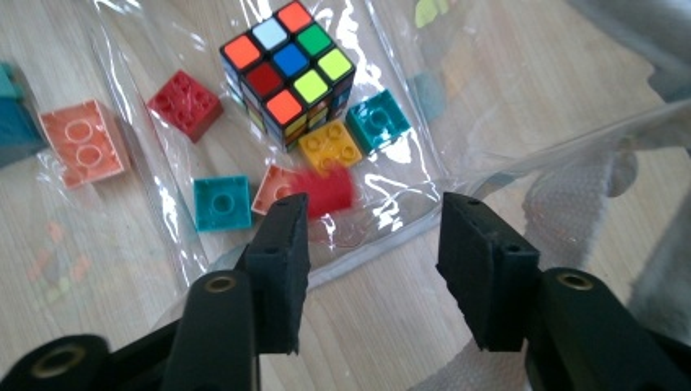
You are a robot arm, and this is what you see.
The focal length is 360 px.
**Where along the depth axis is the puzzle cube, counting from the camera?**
0.192 m.

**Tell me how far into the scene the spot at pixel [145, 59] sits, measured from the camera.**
0.237 m.

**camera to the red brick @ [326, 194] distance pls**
0.226 m.

